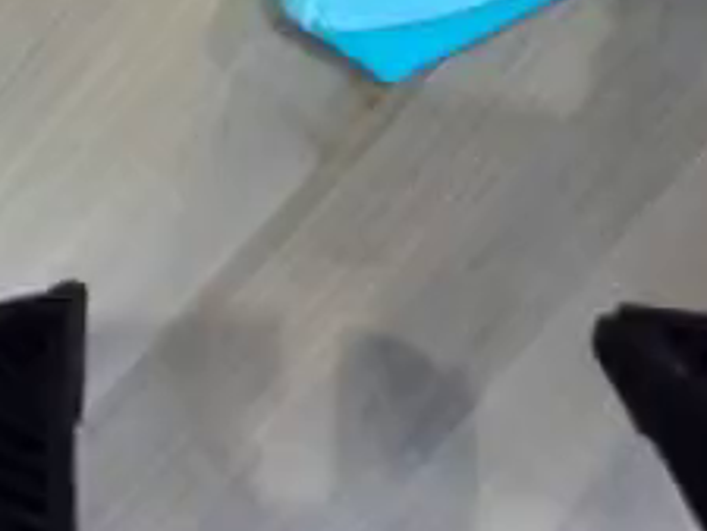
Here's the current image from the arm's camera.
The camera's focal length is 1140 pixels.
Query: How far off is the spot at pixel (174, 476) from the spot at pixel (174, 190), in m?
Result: 0.094 m
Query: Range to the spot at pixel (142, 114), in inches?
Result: 15.0 in
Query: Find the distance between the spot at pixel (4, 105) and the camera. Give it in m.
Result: 0.371 m
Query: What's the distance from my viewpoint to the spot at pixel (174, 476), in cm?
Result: 36.8 cm
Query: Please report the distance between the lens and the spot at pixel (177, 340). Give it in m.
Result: 0.374 m
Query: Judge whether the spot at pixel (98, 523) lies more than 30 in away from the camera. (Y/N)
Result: N
